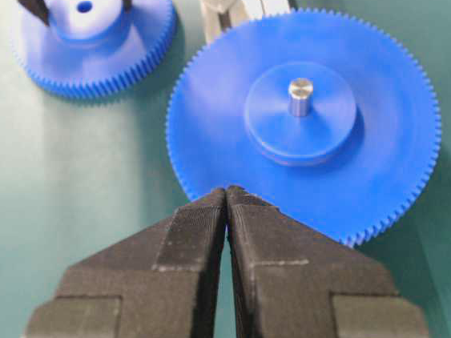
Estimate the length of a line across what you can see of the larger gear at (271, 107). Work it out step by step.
Physical span ≈ 14.9 cm
Opposite edges: (177, 80), (436, 156)
Span in the image = √((436 − 177)² + (156 − 80)²) = 270 px
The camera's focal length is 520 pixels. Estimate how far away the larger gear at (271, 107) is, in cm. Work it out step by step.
Depth = focal length × physical span / span in the image = 520 × 14.9 / 270 = 28.7 cm
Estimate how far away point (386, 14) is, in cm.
37.4
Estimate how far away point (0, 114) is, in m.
0.373
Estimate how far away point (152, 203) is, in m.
0.335
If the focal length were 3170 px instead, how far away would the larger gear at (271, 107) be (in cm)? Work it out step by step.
Depth = focal length × physical span / span in the image = 3170 × 14.9 / 270 = 174.9 cm
